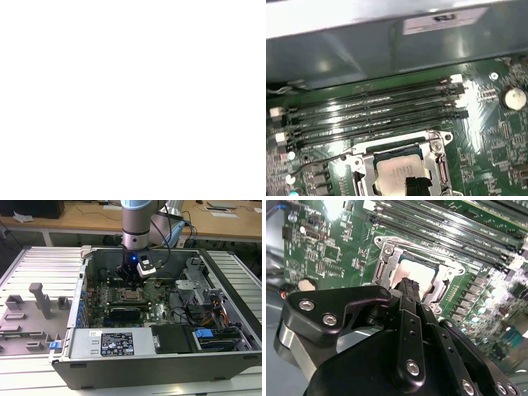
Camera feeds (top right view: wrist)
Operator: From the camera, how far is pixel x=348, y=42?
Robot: About 90 millimeters
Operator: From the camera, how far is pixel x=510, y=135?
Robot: About 192 millimeters
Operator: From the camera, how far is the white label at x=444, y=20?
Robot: About 81 millimeters
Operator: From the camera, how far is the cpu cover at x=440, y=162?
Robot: About 184 millimeters
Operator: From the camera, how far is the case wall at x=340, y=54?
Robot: About 106 millimeters
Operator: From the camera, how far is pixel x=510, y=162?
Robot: About 191 millimeters
